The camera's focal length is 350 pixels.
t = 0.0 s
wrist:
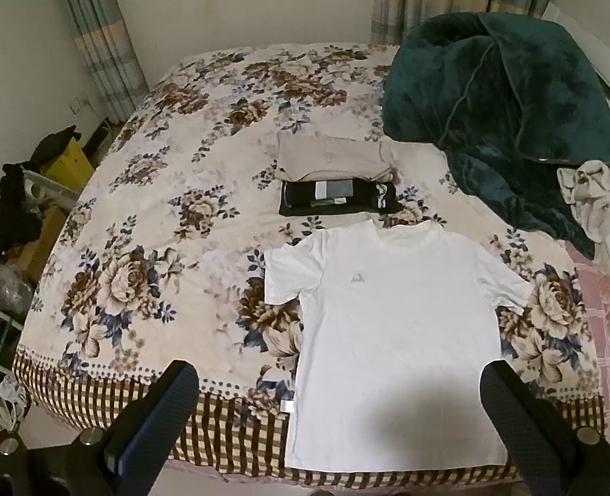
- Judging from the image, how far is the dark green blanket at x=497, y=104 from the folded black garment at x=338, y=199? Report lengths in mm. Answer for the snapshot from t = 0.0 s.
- 616 mm
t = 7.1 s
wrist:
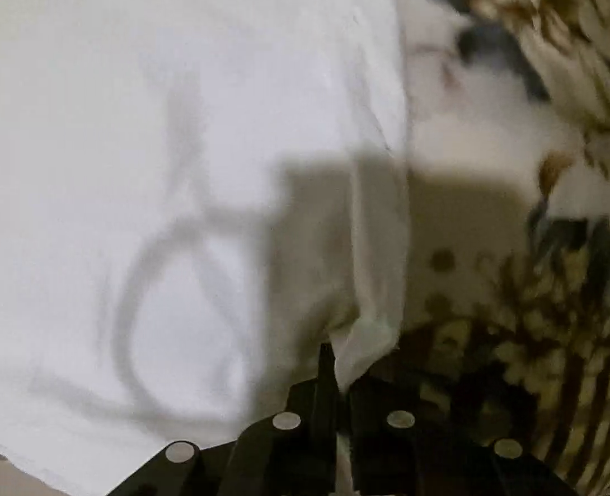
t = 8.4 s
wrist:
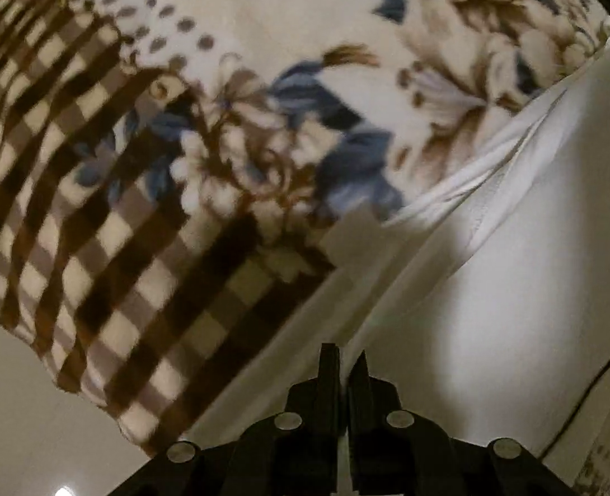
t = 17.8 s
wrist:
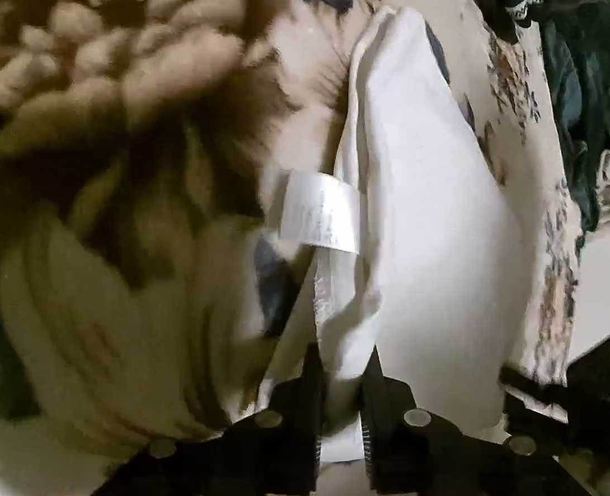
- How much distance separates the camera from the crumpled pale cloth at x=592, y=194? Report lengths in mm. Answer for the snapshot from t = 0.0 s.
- 748 mm
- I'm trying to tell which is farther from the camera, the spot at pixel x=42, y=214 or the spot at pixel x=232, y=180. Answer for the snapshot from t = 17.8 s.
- the spot at pixel x=232, y=180
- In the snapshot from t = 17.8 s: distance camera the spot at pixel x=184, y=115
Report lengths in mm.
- 114 mm
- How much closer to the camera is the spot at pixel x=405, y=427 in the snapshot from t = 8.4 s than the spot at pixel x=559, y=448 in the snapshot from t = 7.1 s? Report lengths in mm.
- 30 mm
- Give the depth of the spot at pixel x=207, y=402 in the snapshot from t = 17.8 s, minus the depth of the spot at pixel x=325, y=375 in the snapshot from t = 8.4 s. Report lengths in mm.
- 32 mm
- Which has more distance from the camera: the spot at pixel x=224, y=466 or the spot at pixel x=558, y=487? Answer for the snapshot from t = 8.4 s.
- the spot at pixel x=224, y=466
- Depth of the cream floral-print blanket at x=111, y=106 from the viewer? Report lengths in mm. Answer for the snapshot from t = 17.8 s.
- 96 mm
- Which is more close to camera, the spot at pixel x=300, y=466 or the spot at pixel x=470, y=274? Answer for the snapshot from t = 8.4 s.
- the spot at pixel x=300, y=466
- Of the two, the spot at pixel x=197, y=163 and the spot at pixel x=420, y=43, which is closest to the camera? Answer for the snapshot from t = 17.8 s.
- the spot at pixel x=197, y=163
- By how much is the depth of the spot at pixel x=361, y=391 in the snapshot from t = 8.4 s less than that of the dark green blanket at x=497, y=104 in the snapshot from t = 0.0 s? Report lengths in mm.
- 812 mm
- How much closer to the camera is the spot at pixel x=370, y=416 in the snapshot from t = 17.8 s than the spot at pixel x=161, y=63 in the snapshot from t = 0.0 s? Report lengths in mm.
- 1834 mm
